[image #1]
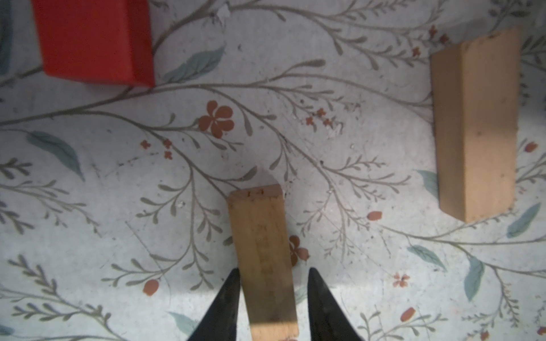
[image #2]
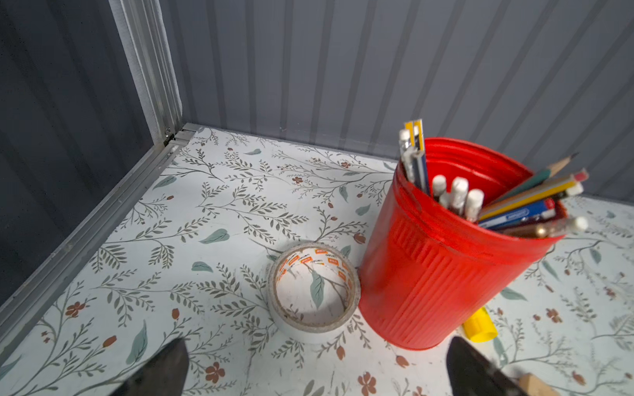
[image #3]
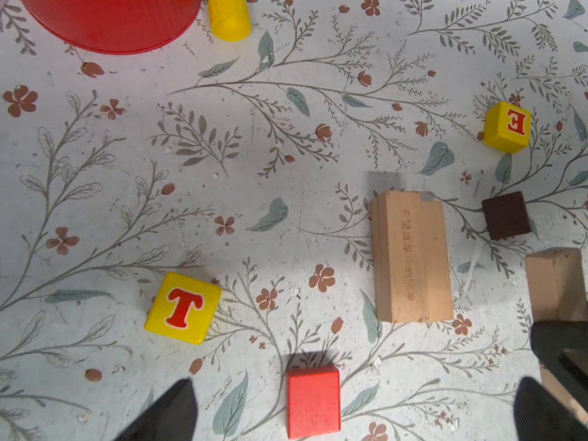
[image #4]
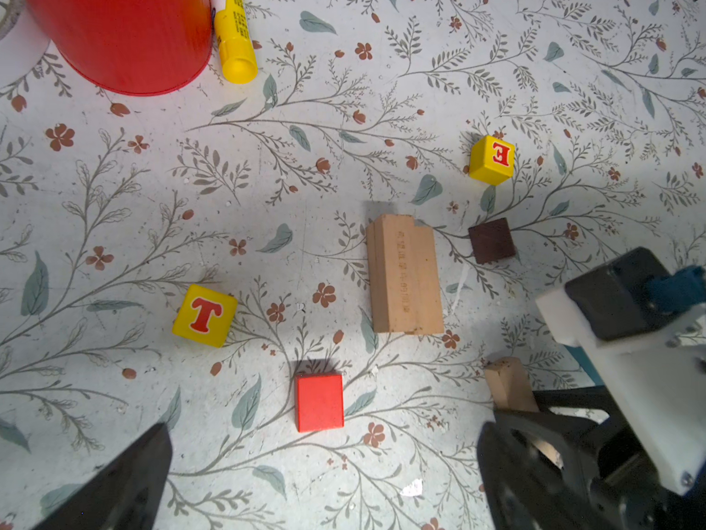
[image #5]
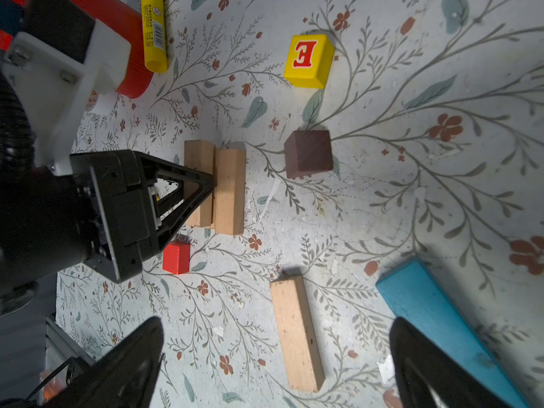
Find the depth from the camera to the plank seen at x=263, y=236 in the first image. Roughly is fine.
3 inches

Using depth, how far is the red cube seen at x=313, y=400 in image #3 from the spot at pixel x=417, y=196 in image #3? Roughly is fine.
5 inches

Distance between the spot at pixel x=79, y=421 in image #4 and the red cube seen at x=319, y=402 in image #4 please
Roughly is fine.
5 inches

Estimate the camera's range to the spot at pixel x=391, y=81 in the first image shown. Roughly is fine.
3 inches

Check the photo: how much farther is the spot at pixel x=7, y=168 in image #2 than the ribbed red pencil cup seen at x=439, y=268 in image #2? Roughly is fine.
3 inches

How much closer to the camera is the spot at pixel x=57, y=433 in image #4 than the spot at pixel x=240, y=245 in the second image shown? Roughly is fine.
6 inches

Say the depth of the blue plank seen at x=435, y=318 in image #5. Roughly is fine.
5 inches

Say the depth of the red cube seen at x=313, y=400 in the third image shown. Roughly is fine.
8 inches

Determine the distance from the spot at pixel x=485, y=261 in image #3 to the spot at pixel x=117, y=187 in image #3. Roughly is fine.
10 inches

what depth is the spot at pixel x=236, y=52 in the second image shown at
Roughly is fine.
16 inches

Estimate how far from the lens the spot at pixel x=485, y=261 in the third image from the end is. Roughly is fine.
10 inches

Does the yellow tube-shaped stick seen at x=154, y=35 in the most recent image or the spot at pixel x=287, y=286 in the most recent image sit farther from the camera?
the yellow tube-shaped stick seen at x=154, y=35 in the most recent image

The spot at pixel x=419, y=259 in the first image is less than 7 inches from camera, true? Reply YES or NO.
YES

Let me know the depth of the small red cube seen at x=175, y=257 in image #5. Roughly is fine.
10 inches

